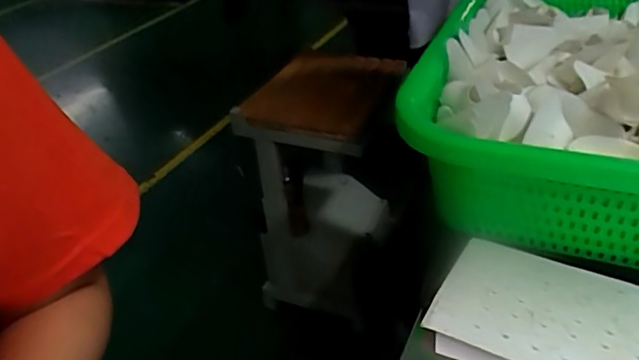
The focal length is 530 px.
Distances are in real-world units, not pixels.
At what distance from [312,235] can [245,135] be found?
39.0cm

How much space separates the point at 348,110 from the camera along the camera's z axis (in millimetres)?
1216

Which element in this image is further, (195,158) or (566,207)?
(195,158)

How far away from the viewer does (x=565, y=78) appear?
1.437ft

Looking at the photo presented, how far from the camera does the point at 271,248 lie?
1.25 meters

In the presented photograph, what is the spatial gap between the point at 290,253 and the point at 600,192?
963 mm

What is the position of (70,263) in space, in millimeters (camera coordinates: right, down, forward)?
(-159, 53, 336)

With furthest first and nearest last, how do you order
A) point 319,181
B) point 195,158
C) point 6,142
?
point 319,181, point 195,158, point 6,142

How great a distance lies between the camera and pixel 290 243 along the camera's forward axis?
4.136ft

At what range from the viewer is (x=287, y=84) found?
48.62 inches

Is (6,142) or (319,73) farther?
(319,73)

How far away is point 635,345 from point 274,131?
0.77 metres

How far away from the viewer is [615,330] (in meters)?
0.33

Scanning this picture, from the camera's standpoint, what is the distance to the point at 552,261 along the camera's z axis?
15.21 inches

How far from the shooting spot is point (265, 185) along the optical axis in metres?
1.12

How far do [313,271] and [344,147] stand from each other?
393 millimetres

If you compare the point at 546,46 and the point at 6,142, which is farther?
the point at 546,46

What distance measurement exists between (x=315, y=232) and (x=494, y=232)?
96.3cm

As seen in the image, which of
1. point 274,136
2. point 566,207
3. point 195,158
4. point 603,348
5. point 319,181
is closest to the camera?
point 603,348

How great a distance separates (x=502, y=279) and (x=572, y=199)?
0.243 feet

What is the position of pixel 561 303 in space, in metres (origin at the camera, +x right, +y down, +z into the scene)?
(0.161, 0.082, 0.350)

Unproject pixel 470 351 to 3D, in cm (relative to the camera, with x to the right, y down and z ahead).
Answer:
(9.6, 11.0, 33.6)

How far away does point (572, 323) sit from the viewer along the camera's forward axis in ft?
1.10
